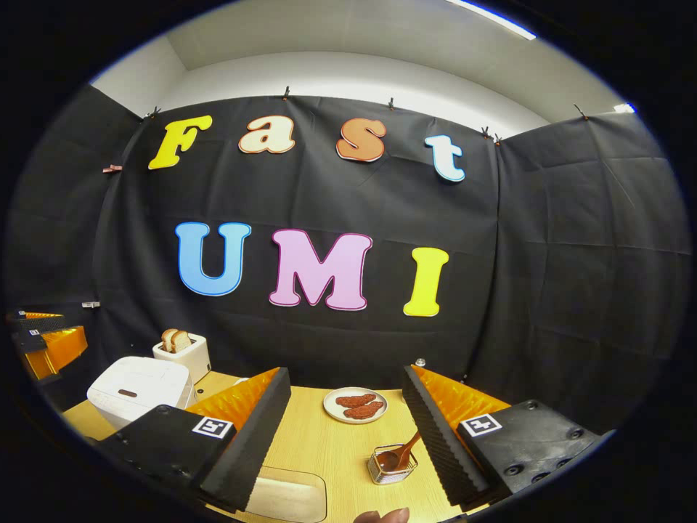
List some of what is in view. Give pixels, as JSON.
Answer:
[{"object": "wire chopstick holder", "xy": [389, 468]}, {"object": "shallow pale container", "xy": [287, 497]}, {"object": "cooker", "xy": [131, 388]}]

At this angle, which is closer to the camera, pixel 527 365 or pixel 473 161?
pixel 527 365

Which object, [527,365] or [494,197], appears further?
[494,197]

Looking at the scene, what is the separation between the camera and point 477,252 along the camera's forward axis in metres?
0.91

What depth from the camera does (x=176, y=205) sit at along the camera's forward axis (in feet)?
2.40

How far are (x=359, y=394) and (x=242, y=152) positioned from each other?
1.13 metres

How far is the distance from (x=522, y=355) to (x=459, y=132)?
119.0 centimetres

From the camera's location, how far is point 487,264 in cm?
91.2

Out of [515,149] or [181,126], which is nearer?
[181,126]

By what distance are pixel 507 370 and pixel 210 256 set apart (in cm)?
132.0

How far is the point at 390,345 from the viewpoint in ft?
2.80

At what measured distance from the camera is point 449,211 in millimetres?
889

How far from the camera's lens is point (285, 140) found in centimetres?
81.3

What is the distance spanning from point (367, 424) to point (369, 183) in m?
0.93

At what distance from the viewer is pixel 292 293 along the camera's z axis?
824mm

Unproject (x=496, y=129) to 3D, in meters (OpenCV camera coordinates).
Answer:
(0.871, -0.882, 0.947)

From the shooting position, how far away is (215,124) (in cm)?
75.2

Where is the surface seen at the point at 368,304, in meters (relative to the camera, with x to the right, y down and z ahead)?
(0.075, 0.182, 0.850)
